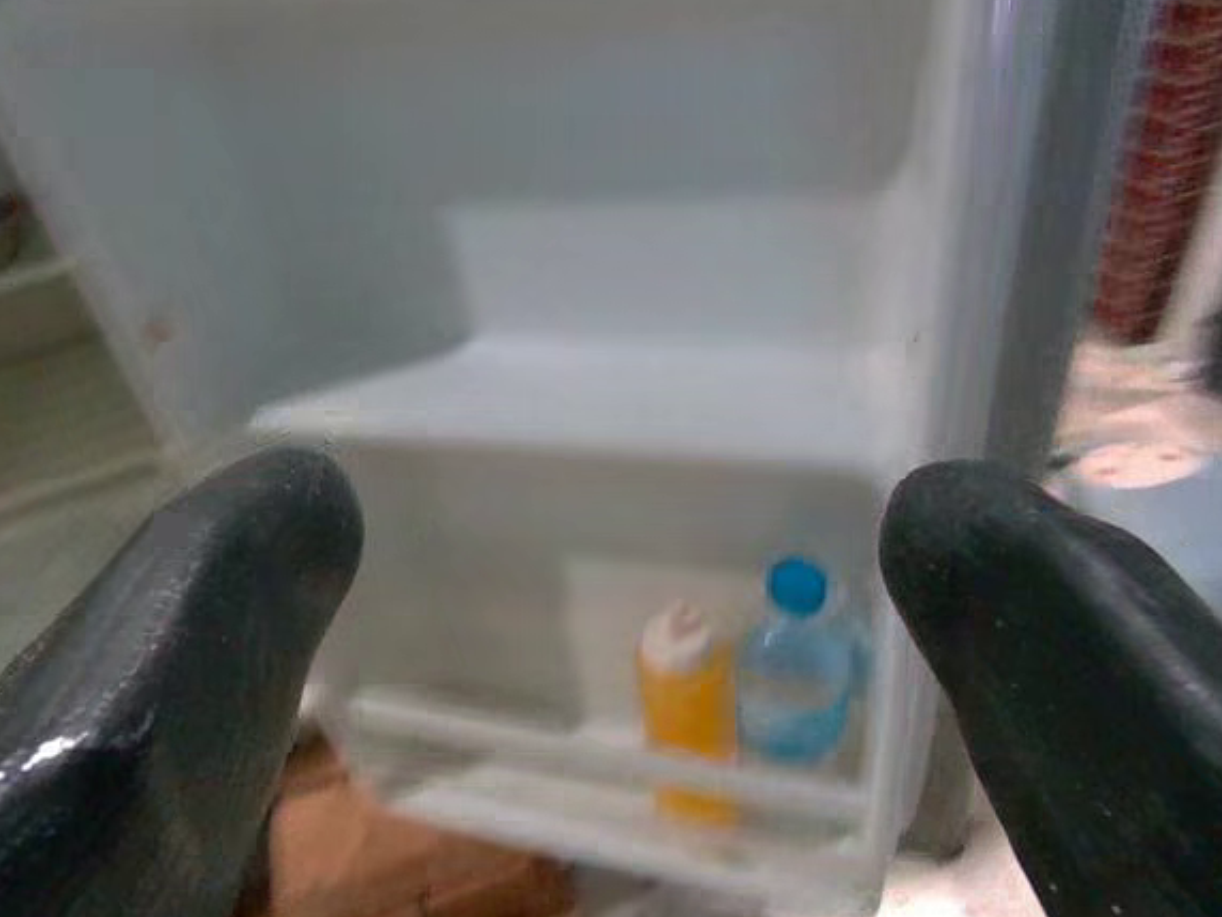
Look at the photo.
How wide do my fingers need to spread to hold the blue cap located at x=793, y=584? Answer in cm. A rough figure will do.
3
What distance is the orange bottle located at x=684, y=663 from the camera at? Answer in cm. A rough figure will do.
47
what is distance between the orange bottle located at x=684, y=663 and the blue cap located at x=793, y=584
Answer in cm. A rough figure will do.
9
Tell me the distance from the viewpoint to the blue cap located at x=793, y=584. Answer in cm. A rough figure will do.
41
